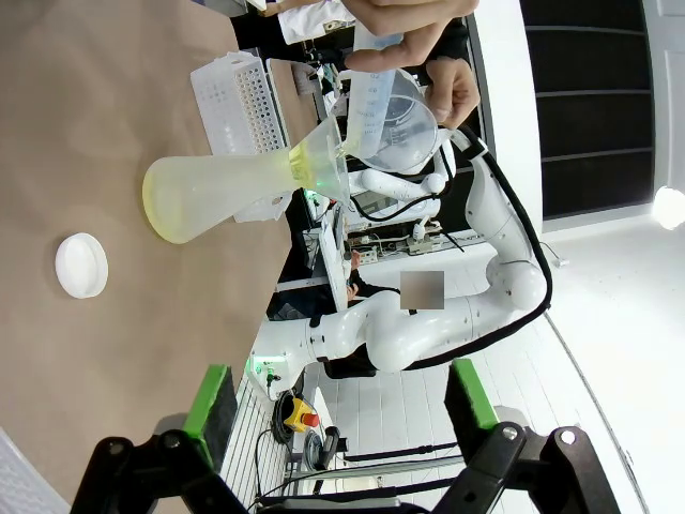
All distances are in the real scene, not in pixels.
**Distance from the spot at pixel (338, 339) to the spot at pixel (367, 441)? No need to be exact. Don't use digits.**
eight feet

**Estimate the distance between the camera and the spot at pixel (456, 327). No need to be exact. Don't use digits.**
three feet

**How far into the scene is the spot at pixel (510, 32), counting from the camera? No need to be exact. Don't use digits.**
eleven feet

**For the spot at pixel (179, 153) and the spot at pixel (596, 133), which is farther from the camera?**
the spot at pixel (596, 133)

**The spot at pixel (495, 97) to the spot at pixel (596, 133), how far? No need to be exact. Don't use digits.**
five feet

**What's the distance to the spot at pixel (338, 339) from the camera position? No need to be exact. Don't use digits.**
three feet

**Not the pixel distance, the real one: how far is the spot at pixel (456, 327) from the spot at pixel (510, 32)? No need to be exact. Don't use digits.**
fourteen feet

